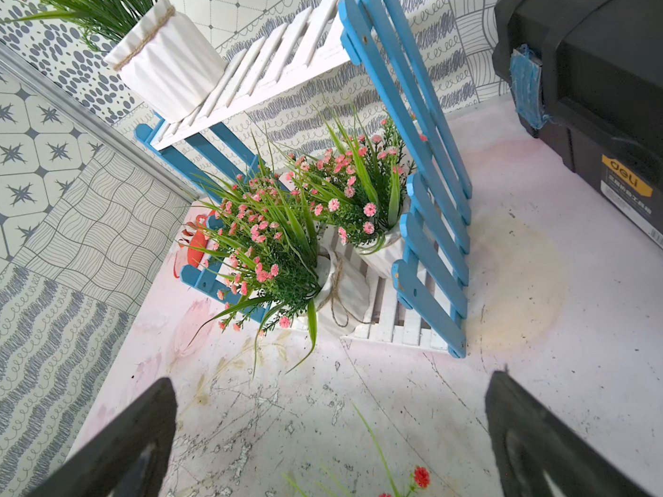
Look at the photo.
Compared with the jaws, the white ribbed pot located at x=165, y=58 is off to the left.
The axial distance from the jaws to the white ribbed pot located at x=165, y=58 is 259 mm.
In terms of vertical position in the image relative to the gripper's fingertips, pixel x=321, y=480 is further down.
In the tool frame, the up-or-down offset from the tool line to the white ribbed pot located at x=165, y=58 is 75 mm up.
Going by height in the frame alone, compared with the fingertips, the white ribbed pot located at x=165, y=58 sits higher.
